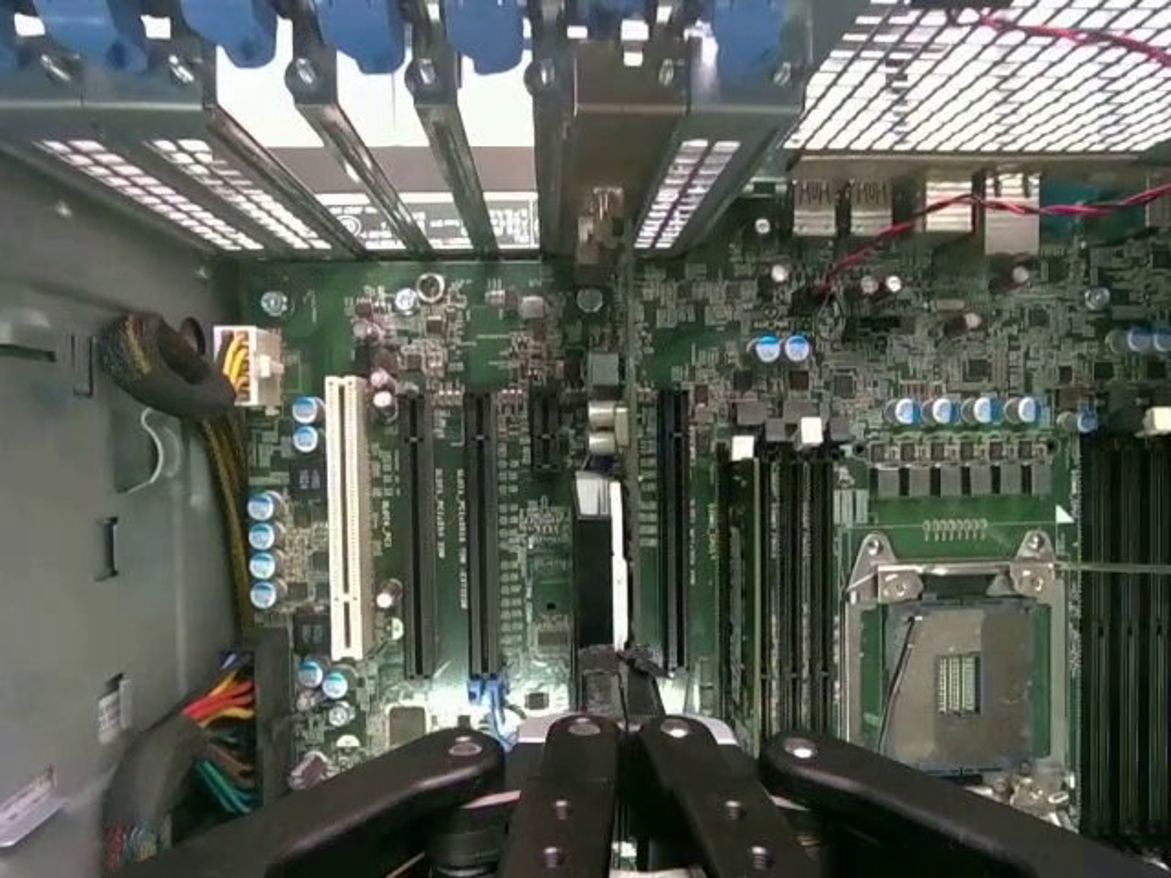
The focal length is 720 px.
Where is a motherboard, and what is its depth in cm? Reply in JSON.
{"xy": [741, 471], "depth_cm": 23.1}
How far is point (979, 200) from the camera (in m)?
0.207
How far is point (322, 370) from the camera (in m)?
0.228
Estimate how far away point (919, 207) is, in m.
0.212
